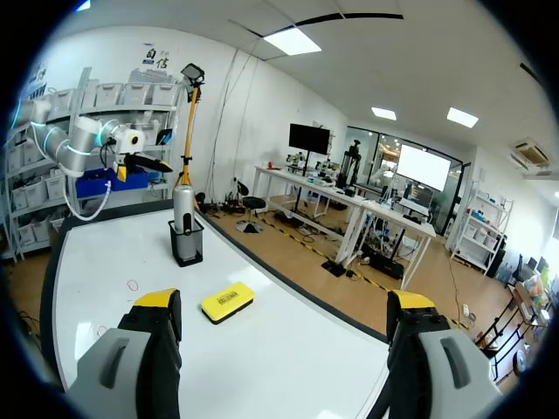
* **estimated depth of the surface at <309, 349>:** 0.27 meters
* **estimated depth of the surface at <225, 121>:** 2.43 meters
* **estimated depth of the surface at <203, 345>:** 0.23 meters
